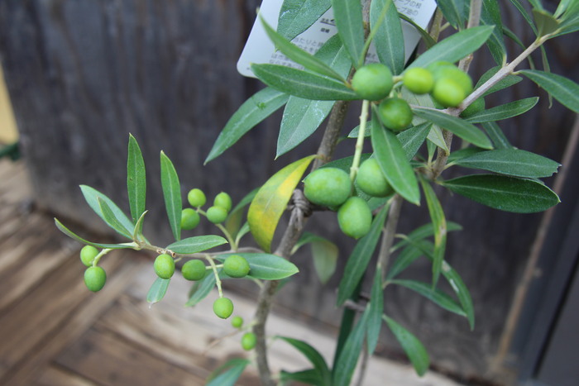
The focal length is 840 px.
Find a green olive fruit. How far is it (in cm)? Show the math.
Position in the image: (372, 82)
Edge pixels: (351, 86), (391, 78)
Size in the image = sqrt((391 - 351)^2 + (86 - 78)^2) = 41 px
True size: about 1.4 cm
Depth = focal length * true size / size in the image = 840 * 1.4 / 41 = 28.7 cm
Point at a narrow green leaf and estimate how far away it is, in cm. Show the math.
Position in the image: (308, 108)
Edge pixels: (278, 156), (342, 45)
Size in the image = sqrt((342 - 278)^2 + (156 - 45)^2) = 128 px
True size: about 5.5 cm
Depth = focal length * true size / size in the image = 840 * 5.5 / 128 = 36.1 cm
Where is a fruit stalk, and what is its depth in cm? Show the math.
Position in the image: (360, 140)
Edge pixels: (352, 182), (366, 101)
Size in the image = sqrt((366 - 352)^2 + (182 - 101)^2) = 82 px
True size: about 3.0 cm
Depth = focal length * true size / size in the image = 840 * 3.0 / 82 = 30.7 cm
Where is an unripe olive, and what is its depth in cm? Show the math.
Position in the image: (327, 187)
Edge pixels: (303, 188), (351, 186)
Size in the image = sqrt((351 - 303)^2 + (188 - 186)^2) = 48 px
True size: about 1.7 cm
Depth = focal length * true size / size in the image = 840 * 1.7 / 48 = 29.8 cm
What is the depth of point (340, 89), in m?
0.317
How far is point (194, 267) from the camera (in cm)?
34.9
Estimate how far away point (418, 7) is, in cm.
36.7
